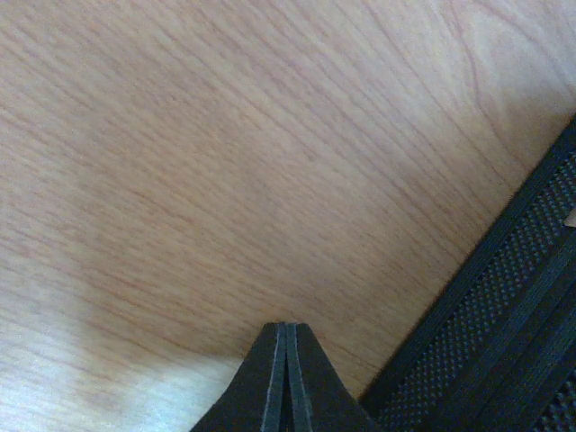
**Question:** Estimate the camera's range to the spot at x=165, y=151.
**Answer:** Around 8.0 cm.

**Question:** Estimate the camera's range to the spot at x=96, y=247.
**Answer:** Around 7.9 cm.

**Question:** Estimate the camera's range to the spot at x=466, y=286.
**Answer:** Around 11.5 cm.

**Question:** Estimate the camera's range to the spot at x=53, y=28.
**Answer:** Around 6.9 cm.

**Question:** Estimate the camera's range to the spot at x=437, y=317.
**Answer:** Around 11.4 cm.

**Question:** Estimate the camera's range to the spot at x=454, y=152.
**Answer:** Around 10.8 cm.

